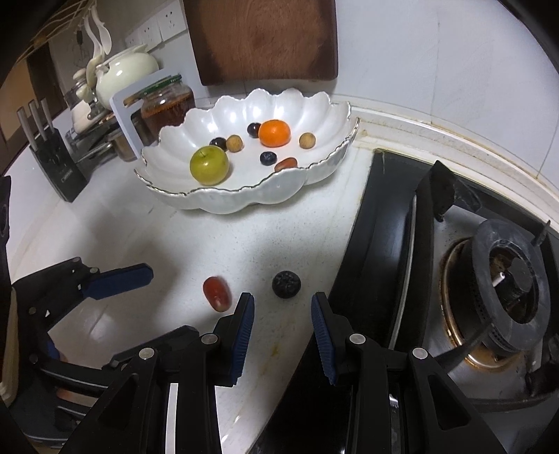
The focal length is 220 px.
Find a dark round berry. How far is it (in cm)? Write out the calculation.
Position in the image: (286, 284)
Edge pixels: (276, 274), (296, 294)
Apparent size = √((296 − 276)² + (294 − 274)²) = 28 px
Real size ≈ 2.2 cm
Distance from the camera = focal length × real size / apparent size = 220 × 2.2 / 28 = 17.3 cm
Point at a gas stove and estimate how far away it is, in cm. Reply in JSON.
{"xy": [445, 265], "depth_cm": 14.9}
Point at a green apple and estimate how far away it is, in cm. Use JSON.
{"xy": [210, 161], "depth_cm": 22.1}
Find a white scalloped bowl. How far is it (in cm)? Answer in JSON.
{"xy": [164, 167], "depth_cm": 24.8}
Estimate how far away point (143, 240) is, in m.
0.23
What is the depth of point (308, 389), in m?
0.12
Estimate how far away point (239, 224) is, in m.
0.22
